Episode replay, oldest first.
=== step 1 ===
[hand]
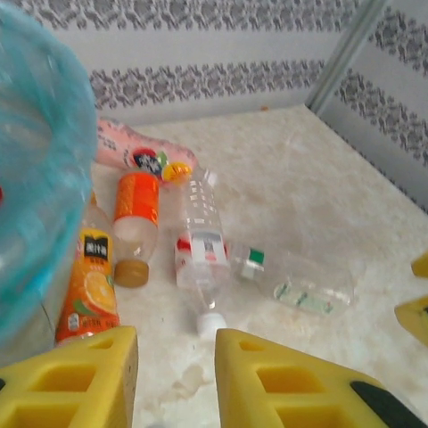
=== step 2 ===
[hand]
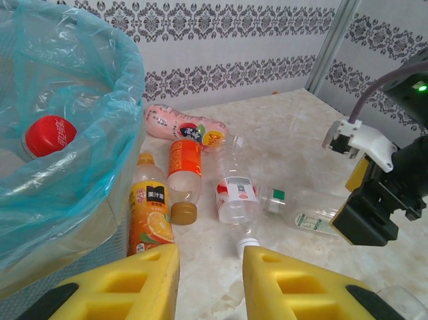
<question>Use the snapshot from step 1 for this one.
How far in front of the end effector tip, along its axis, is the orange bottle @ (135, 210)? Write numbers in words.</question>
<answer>three hundred twenty-six millimetres</answer>
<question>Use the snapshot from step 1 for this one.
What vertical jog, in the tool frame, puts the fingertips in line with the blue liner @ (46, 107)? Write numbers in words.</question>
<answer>up: thirty-nine millimetres</answer>
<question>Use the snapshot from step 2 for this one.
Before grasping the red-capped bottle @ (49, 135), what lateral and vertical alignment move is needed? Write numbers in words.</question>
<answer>left: one hundred seven millimetres, then up: thirteen millimetres</answer>
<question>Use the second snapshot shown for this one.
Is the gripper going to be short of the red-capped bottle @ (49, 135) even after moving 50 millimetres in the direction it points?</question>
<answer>yep</answer>
